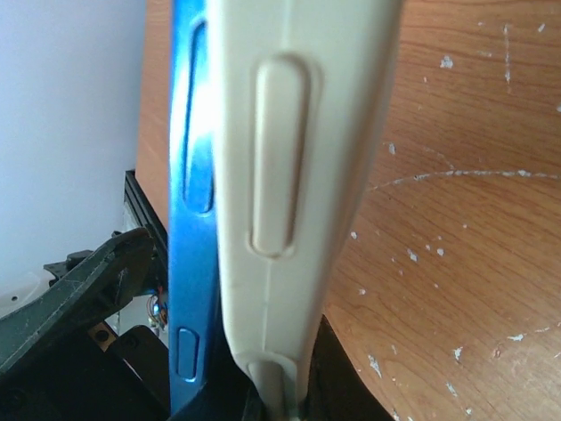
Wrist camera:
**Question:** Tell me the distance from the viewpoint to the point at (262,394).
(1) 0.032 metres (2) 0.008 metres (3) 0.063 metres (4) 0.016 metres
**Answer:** (3)

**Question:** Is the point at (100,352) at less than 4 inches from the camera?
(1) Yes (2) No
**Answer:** (2)

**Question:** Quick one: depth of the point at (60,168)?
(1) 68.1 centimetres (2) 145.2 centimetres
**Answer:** (1)

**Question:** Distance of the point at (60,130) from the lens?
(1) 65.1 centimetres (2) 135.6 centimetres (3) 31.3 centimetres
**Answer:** (1)

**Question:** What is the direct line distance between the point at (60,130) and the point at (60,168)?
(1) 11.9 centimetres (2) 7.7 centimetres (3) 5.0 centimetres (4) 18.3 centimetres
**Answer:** (2)

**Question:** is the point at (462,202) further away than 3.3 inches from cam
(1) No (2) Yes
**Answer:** (2)

